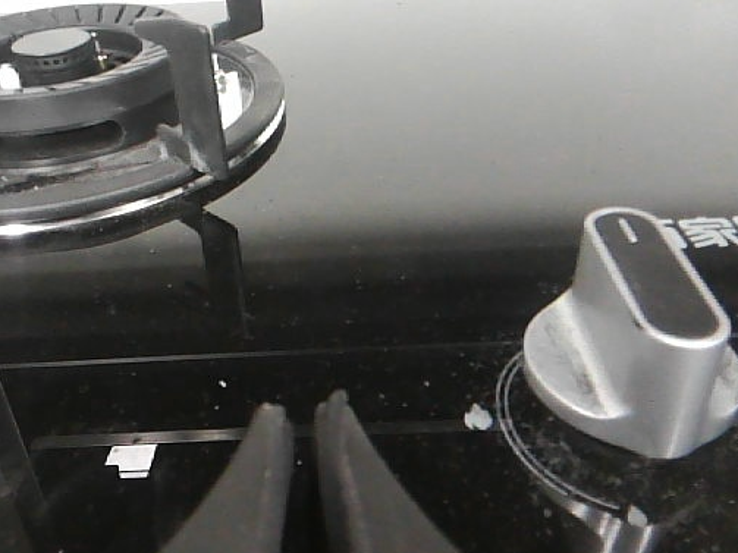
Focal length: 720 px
[request] Distance of the knob at <630, 358> from the gripper fingertips in centimeters? Number only.
[reply] 6.2
